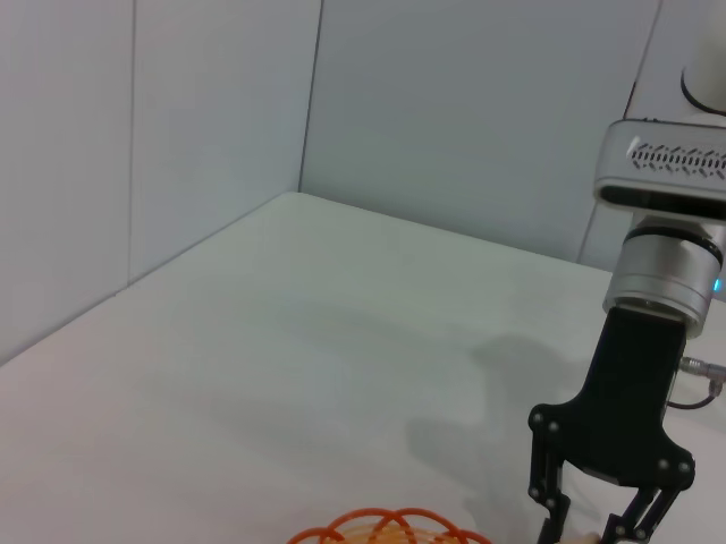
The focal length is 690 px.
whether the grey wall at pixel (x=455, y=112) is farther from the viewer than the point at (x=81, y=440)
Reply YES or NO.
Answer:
YES.
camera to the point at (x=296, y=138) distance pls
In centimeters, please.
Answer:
90.9 cm.
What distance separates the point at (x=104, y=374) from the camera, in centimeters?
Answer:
50.9 cm.
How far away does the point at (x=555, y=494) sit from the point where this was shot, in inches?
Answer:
15.7 in.
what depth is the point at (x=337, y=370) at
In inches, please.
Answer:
22.3 in.
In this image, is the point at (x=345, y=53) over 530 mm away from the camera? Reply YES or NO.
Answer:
YES.
